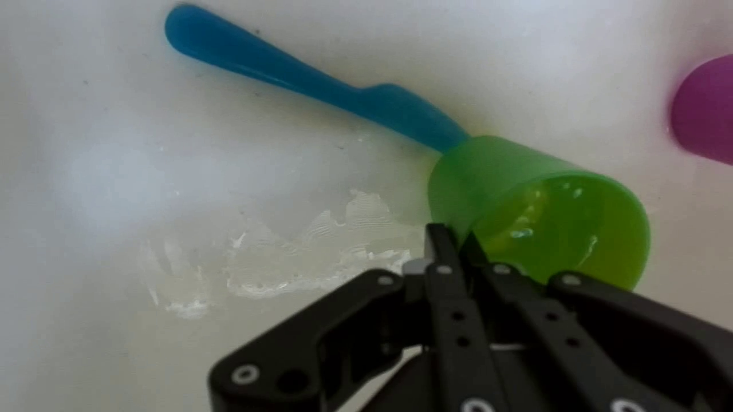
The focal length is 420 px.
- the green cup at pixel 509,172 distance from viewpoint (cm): 15.7
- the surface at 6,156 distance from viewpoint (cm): 19.4
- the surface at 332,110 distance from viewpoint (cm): 21.7
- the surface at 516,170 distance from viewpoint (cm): 15.6
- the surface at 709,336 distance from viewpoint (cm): 9.7
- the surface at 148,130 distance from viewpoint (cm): 20.4
